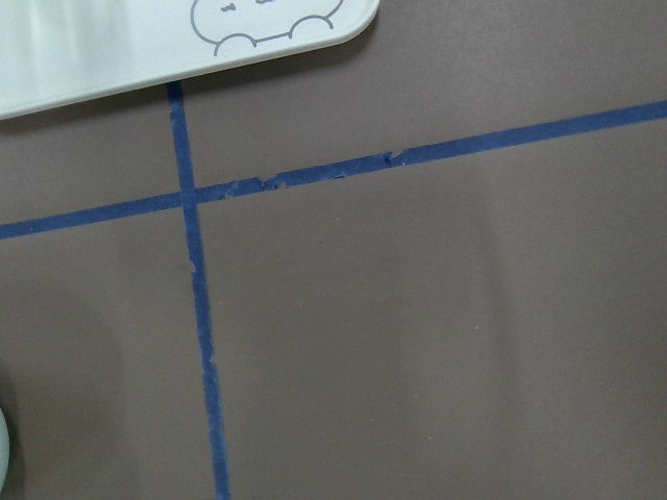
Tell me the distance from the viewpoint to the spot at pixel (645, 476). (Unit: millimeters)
260 mm or so.
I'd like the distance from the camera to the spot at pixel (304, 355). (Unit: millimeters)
293 mm or so.
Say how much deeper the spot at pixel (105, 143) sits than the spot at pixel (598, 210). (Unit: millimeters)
By about 49 mm.
